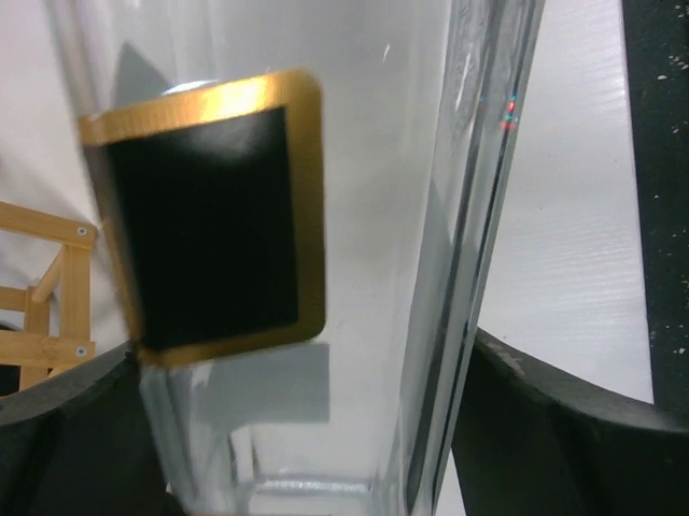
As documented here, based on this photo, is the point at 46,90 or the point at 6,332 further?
the point at 46,90

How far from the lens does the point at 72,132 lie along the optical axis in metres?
0.337

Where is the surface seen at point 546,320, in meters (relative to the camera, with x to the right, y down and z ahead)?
(0.119, 0.037, 0.283)

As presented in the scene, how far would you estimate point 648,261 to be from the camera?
0.250m

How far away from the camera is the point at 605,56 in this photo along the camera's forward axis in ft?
0.710

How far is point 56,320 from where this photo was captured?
43.6 centimetres

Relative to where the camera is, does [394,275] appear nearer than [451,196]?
No

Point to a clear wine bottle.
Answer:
(371, 161)

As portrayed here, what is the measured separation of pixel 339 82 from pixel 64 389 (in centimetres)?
22.0

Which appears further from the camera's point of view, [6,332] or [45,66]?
[45,66]

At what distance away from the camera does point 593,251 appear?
0.841 feet

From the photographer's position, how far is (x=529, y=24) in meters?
0.218

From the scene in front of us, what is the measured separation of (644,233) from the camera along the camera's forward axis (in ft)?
0.804

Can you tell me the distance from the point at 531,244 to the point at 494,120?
0.073 metres

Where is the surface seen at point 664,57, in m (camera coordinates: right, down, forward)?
(0.140, -0.088, 0.211)

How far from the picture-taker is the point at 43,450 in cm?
6.0

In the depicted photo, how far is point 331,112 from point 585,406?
0.736 ft

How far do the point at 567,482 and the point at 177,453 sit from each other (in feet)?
0.307
